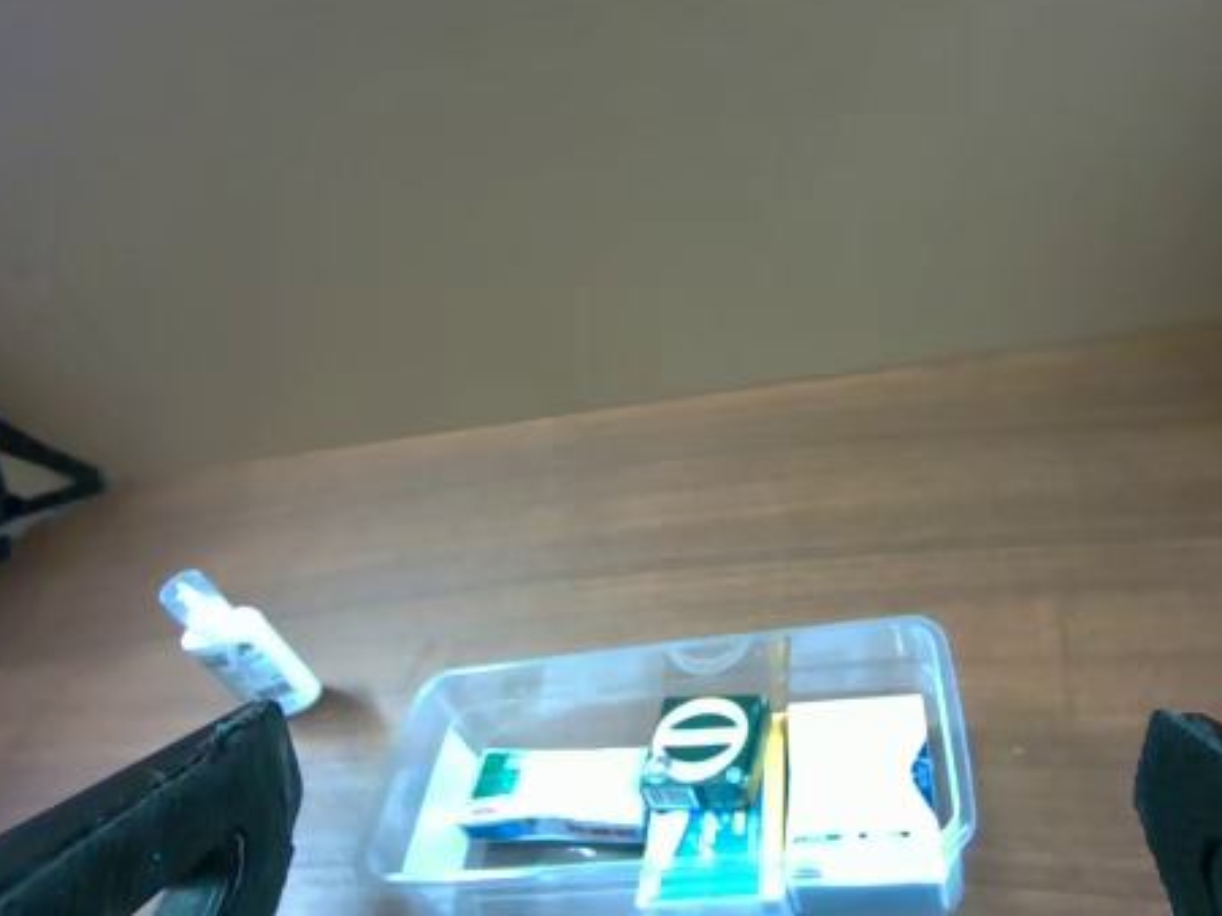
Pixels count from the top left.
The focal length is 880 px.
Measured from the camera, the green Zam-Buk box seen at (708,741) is 495 mm away.
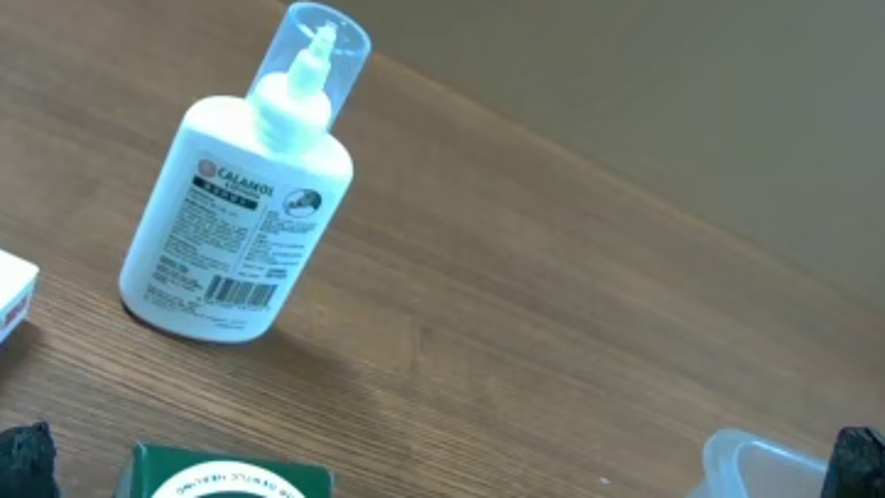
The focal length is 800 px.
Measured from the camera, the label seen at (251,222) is 281 mm away.
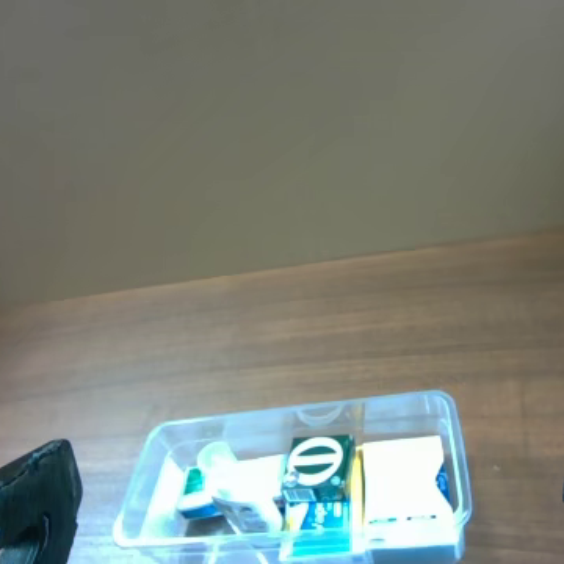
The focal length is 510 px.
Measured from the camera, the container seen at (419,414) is 500 mm away.
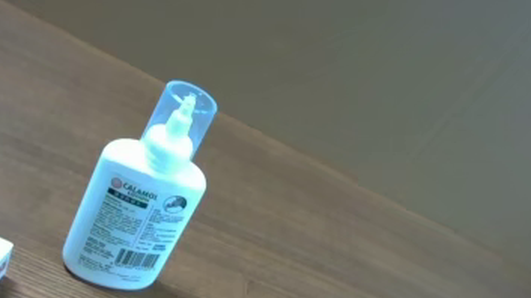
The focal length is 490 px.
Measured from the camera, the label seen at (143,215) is 281 mm away.
